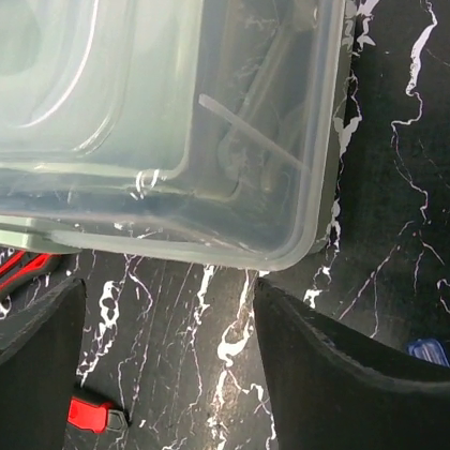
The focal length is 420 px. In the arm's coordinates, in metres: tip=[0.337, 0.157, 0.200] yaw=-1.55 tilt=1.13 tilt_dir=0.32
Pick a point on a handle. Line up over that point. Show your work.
Handle: pixel (25, 266)
Spot straight below the gripper: (310, 300)
Gap right in the image ≈ -0.295 m
Gap up in the image ≈ 0.041 m
Image right, in the arm's axes = (cos(yaw), sin(yaw)) = (cos(-1.55), sin(-1.55)) = (0.021, -1.000)
Image up, in the arm's axes = (-sin(yaw), cos(yaw)) = (1.000, 0.021)
Move = gap right × image right + gap up × image up = -0.295 × (0.021, -1.000) + 0.041 × (1.000, 0.021) = (0.035, 0.296) m
New position = tip + move = (0.337, 0.157) + (0.035, 0.296) = (0.372, 0.453) m
Distance to move = √(0.035² + 0.296²) = 0.298 m
Lined up before moving (within 0.02 m)? 0.298 ≥ 0.02, so no
